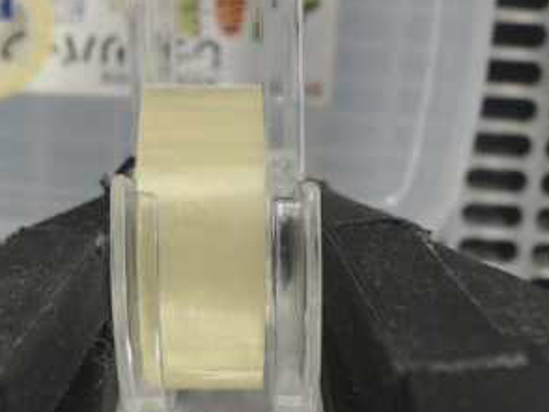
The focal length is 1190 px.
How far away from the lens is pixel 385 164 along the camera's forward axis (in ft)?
1.249

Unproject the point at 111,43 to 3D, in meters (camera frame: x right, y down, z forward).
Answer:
(-0.050, -0.050, 0.360)

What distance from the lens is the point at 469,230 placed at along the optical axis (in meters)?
0.470

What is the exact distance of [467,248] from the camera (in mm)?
475

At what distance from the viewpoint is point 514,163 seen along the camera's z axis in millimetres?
464

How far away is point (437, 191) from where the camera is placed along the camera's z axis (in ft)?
1.263

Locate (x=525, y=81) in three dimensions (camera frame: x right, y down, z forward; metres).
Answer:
(0.096, -0.048, 0.456)

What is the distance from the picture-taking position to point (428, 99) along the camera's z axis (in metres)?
0.373

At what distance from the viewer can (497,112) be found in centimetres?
45.9

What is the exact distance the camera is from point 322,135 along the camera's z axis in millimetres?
377

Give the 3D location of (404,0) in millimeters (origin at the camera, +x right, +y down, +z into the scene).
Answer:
(40, -63, 364)

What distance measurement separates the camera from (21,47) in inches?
14.01
